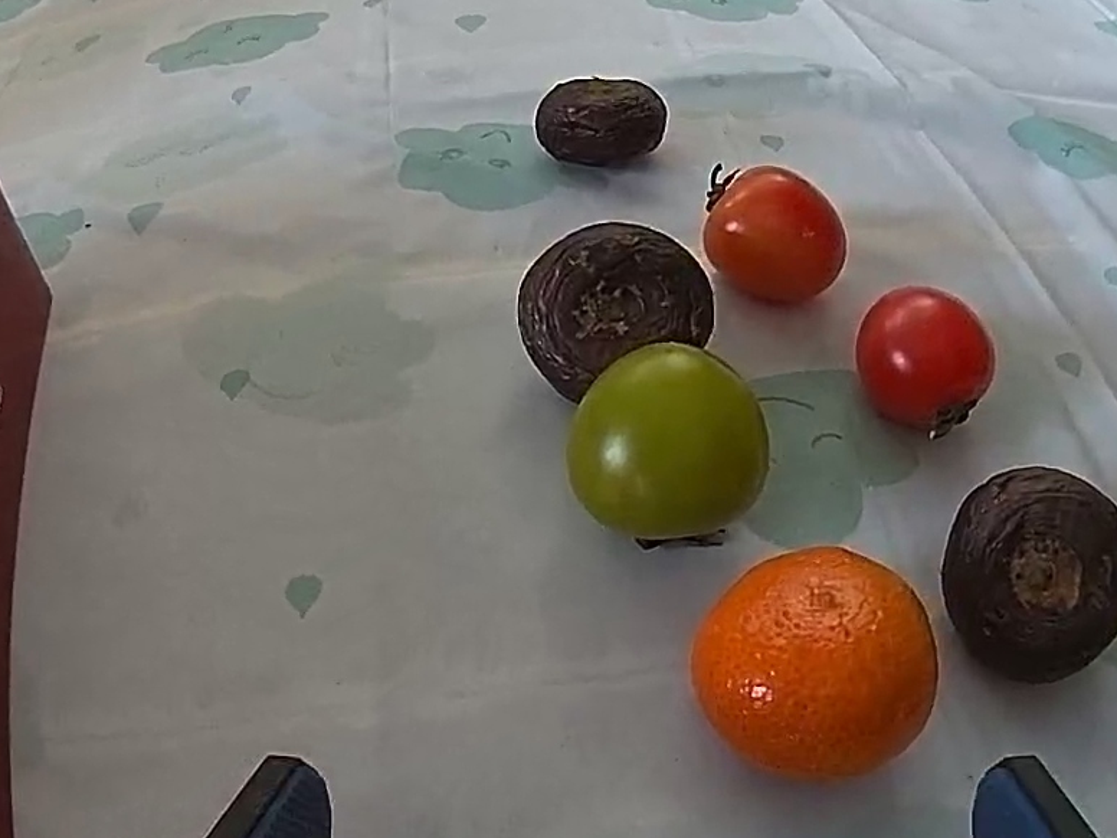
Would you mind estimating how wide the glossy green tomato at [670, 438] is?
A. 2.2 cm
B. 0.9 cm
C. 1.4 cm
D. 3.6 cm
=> D
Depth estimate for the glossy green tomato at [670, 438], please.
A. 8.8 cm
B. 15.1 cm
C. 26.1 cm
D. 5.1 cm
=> B
